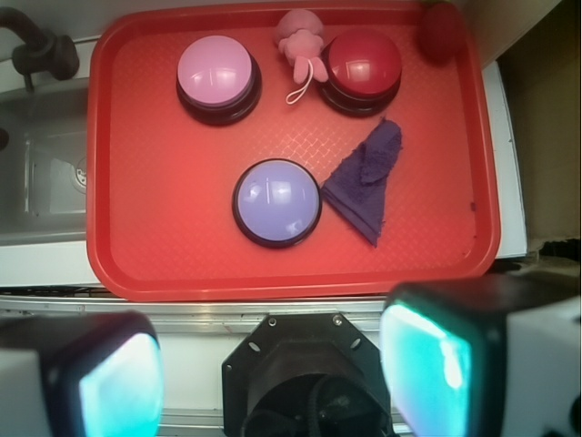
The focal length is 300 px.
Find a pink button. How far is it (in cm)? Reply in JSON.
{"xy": [215, 73], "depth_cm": 27.5}
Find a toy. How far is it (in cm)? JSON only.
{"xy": [301, 41], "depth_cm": 27.6}
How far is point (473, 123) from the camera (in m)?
0.304
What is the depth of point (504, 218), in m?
0.315
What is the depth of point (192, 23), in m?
0.307
